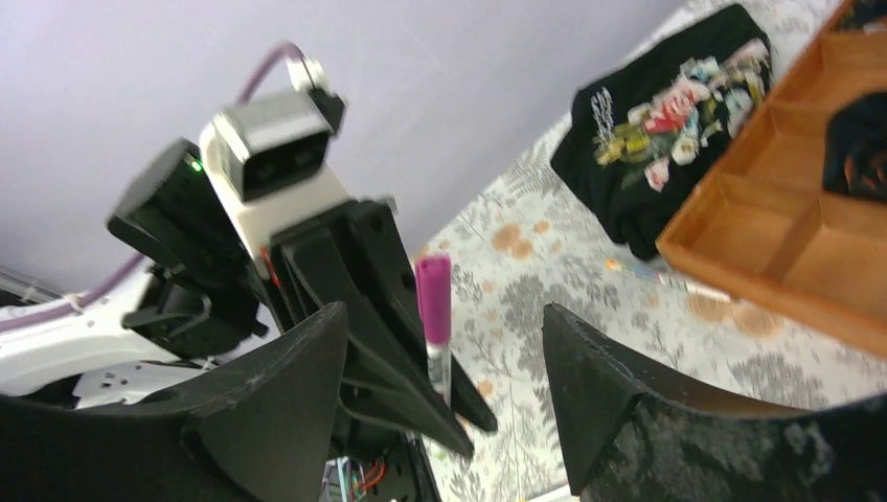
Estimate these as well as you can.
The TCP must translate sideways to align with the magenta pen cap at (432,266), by 0.005 meters to the left.
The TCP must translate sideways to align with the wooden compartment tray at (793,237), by 0.281 meters to the right.
